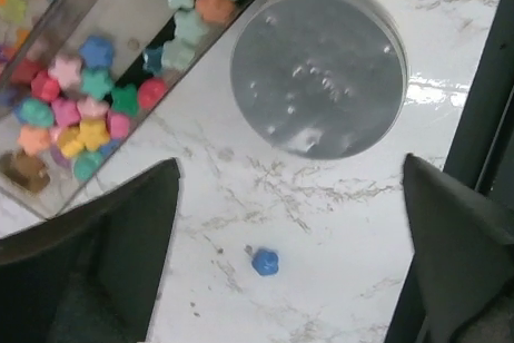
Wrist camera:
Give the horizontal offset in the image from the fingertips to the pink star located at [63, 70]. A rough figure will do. Left: 160 mm
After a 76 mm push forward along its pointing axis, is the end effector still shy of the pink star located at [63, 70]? Yes
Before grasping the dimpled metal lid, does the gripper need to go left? No
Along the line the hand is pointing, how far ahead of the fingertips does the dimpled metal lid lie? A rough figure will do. 64 mm
